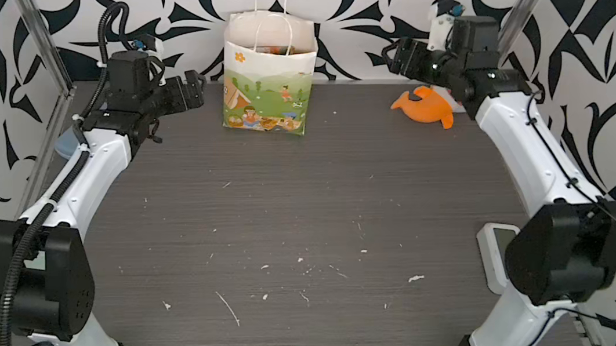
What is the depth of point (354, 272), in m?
0.892
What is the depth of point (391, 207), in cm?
100.4
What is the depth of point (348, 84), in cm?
125.6
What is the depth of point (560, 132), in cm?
95.8
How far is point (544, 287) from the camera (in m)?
0.497
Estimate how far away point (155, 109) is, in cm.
73.8
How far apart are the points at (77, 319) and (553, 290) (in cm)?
53.8
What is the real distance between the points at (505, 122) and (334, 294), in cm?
47.8
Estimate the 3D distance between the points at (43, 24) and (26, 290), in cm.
83.9
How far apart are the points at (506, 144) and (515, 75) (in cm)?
11.5
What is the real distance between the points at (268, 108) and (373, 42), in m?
0.371
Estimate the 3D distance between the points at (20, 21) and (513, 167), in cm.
108.4
